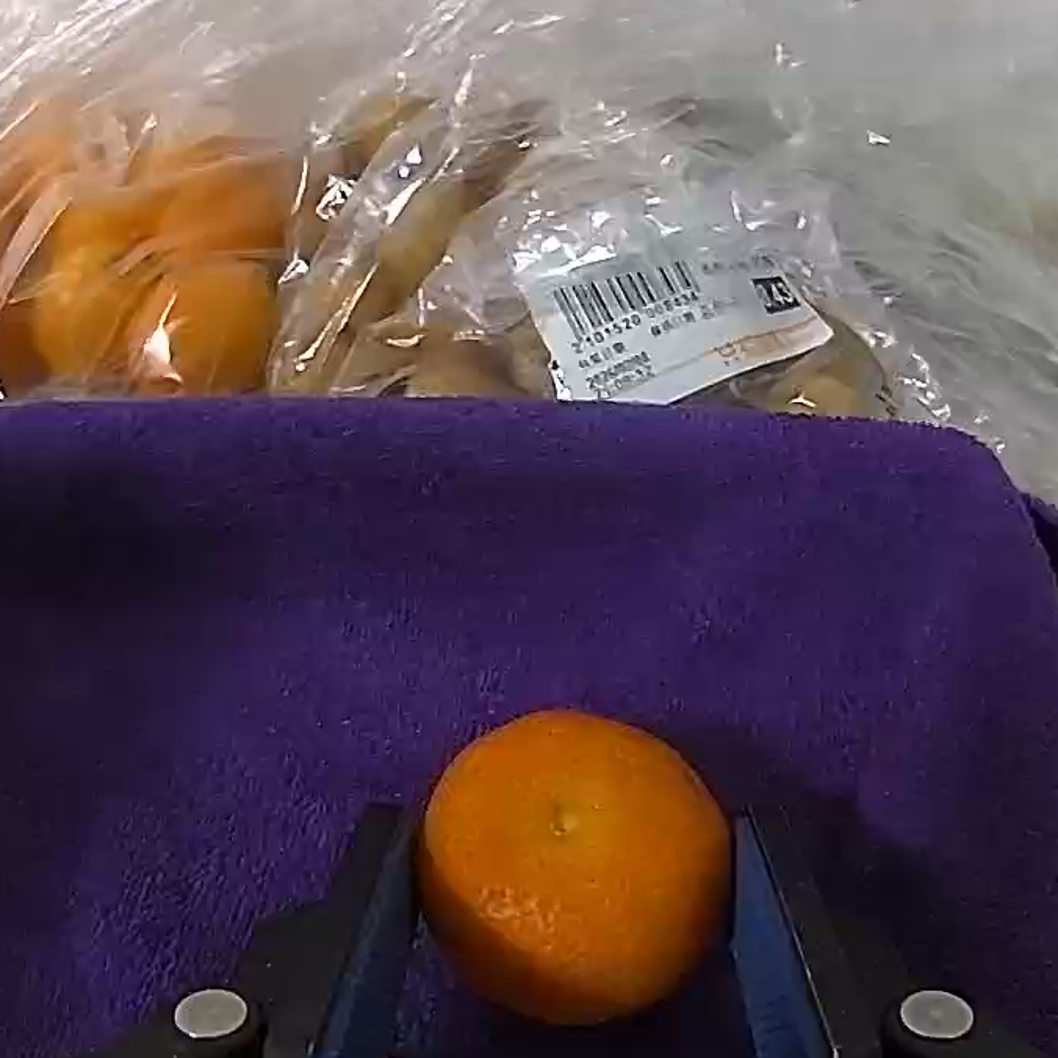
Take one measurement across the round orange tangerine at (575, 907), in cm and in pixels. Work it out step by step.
Real span ≈ 3.7 cm
Edges: (575, 712), (575, 1024)
Apparent span = 1024 − 712 = 312 px
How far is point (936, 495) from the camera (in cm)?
13.0
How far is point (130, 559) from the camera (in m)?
0.154
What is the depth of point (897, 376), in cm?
15.3
